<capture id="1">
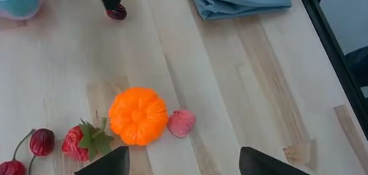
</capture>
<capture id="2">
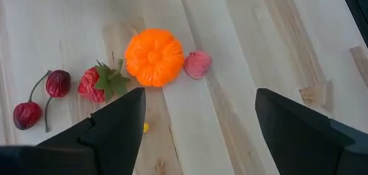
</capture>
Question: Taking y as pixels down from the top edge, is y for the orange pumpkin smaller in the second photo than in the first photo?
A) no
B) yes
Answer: B) yes

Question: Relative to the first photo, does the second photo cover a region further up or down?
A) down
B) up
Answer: A) down

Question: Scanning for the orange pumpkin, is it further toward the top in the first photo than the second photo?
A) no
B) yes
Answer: A) no

